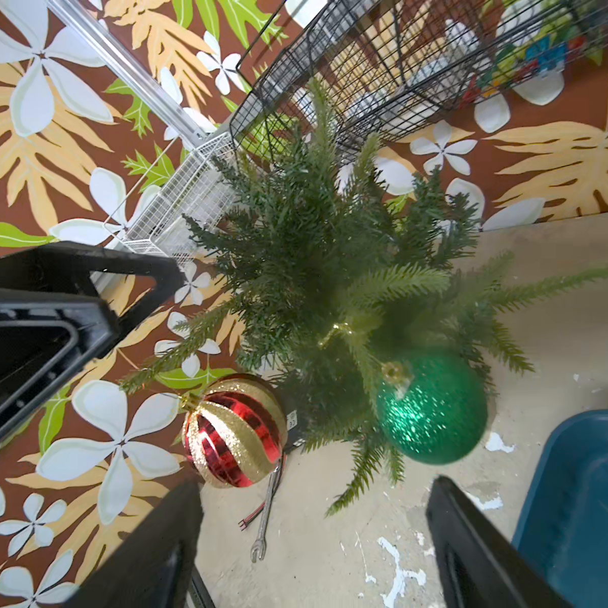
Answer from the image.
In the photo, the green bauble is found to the right of the gripper.
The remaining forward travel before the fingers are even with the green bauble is 7 cm.
